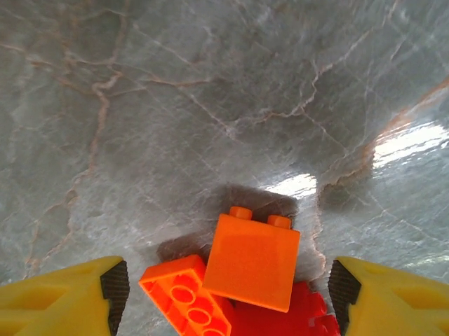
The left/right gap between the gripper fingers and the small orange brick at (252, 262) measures 0.009 m to the right.
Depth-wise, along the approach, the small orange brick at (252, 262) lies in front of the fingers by 0.006 m.
